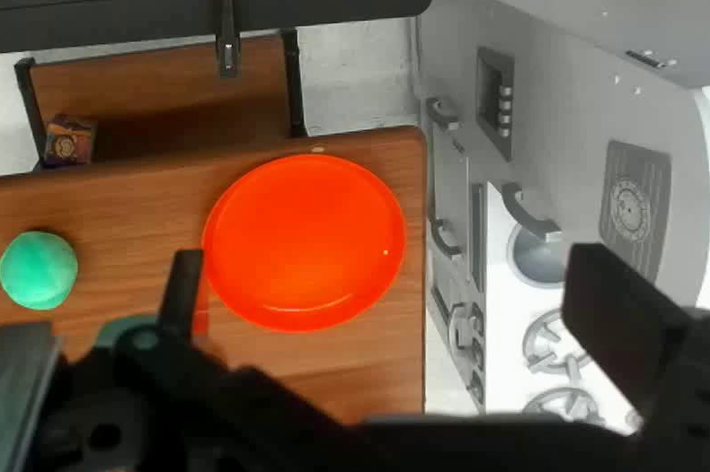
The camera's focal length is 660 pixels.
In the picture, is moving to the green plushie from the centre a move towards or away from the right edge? Away from
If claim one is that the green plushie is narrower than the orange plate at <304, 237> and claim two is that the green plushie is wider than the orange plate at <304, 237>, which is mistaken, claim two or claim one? Claim two
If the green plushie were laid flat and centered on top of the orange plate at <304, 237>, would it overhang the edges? No
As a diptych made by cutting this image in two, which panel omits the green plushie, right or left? Right
